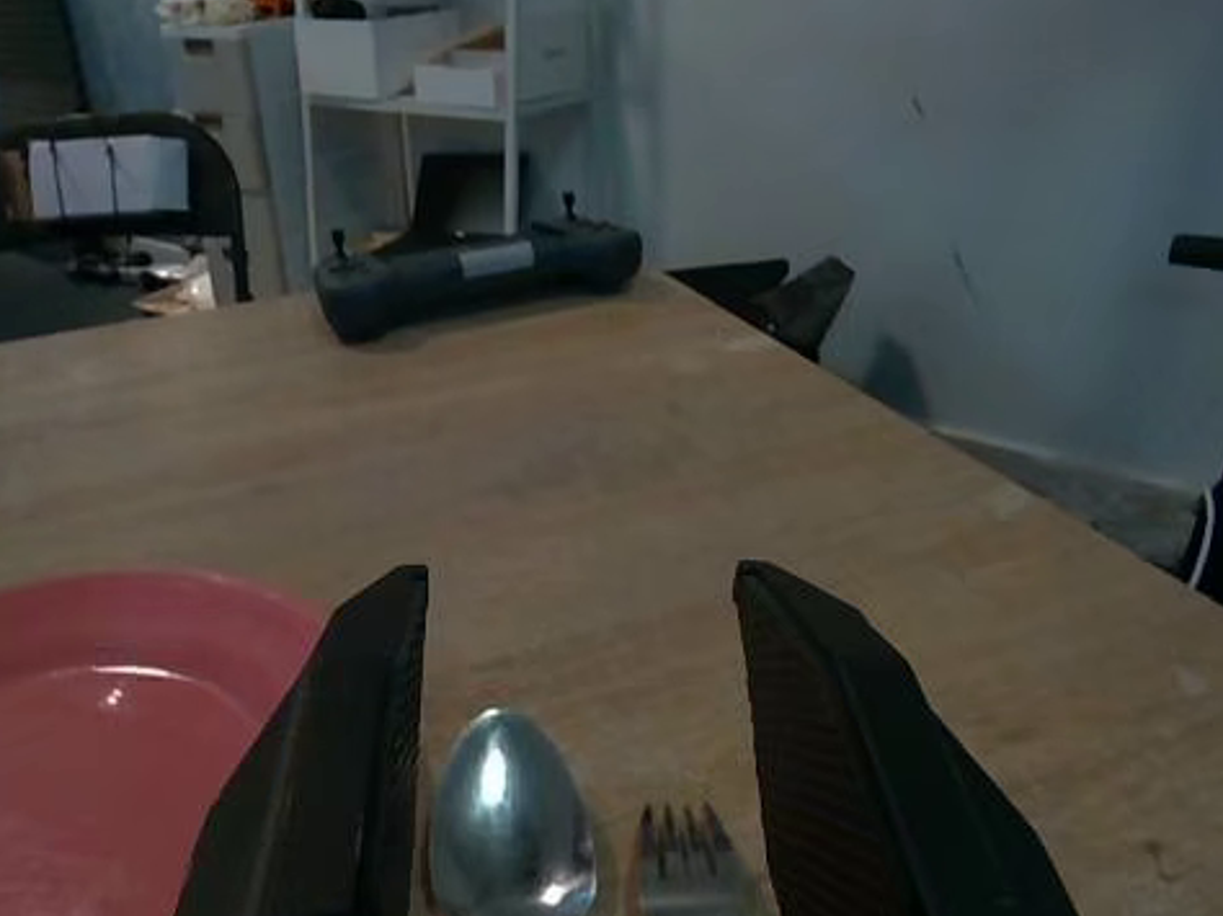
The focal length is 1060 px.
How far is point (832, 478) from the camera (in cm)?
43.9
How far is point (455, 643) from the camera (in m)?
0.351
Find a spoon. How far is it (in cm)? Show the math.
Location: (514, 876)
Opposite edges: (437, 901), (592, 901)
Span in pixels = 592 − 437 = 155 px
Actual span ≈ 3.6 cm
Distance from the camera = focal length × actual span ÷ span in pixels = 1060 × 3.6 ÷ 155 = 24.6 cm
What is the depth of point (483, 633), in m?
0.355
